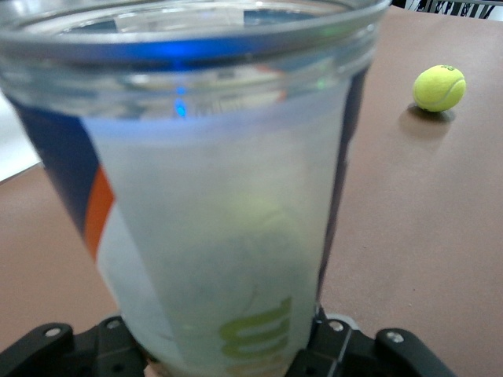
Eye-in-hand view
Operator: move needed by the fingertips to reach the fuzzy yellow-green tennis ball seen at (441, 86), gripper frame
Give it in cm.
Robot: 27.9 cm right / 19.0 cm up / 28.8 cm forward
